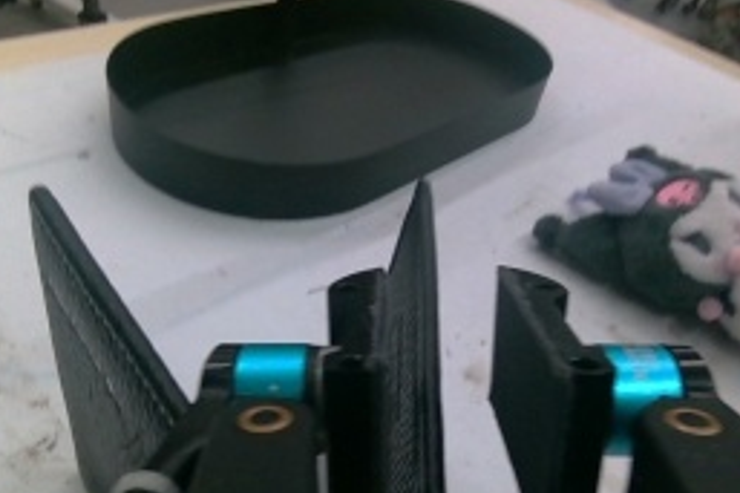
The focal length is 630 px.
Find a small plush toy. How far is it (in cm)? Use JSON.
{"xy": [666, 237], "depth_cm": 26.4}
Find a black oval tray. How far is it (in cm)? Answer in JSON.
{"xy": [295, 105], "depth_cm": 36.0}
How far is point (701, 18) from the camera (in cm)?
291.9
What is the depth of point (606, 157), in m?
0.392
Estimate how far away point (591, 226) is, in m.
0.288
